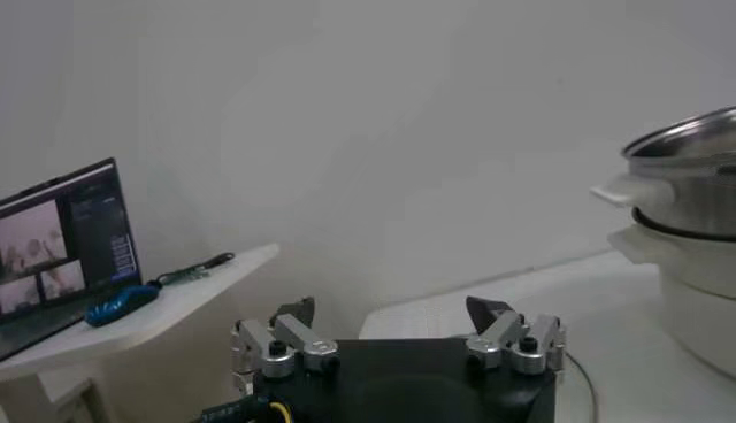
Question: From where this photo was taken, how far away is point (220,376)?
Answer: around 95.8 centimetres

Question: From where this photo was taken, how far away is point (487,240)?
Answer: around 76.4 centimetres

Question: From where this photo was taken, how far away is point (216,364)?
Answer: around 95.3 centimetres

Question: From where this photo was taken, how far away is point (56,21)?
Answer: around 82.4 centimetres

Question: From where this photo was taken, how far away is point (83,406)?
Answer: around 103.8 centimetres

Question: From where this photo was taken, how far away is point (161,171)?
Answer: around 86.0 centimetres

